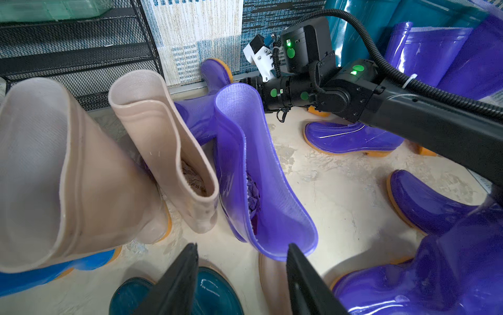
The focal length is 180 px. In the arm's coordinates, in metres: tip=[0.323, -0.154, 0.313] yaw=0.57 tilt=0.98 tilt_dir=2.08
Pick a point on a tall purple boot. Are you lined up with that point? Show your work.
Tall purple boot: at (451, 280)
Spot straight below the gripper: (231, 256)
Error right in the picture ≈ 0.310 m
Error up in the picture ≈ -0.030 m
Picture right, in the arm's axes = (cos(yaw), sin(yaw)) = (cos(0.57), sin(0.57)) = (0.842, 0.540)
Picture up, in the arm's axes = (-sin(yaw), cos(yaw)) = (-0.540, 0.842)
Move = error right × picture right + error up × picture up = 0.310 × (0.842, 0.540) + (-0.030) × (-0.540, 0.842) = (0.277, 0.142) m
Goal = tip + move = (0.323, -0.154) + (0.277, 0.142) = (0.600, -0.012) m
Distance to move = √(0.277² + 0.142²) = 0.311 m
Lined up (within 0.02 m)? 0.311 ≥ 0.02, so no
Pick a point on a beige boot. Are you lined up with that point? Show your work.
Beige boot: at (81, 200)
Spot straight below the gripper: (231, 256)
Error right in the picture ≈ -0.125 m
Error up in the picture ≈ 0.035 m
Picture right, in the arm's axes = (cos(yaw), sin(yaw)) = (cos(0.57), sin(0.57)) = (0.842, 0.540)
Picture up, in the arm's axes = (-sin(yaw), cos(yaw)) = (-0.540, 0.842)
Move = error right × picture right + error up × picture up = -0.125 × (0.842, 0.540) + 0.035 × (-0.540, 0.842) = (-0.124, -0.038) m
Goal = tip + move = (0.323, -0.154) + (-0.124, -0.038) = (0.199, -0.192) m
Distance to move = √((-0.124)² + (-0.038)²) = 0.130 m
Lined up (within 0.02 m)? 0.130 ≥ 0.02, so no
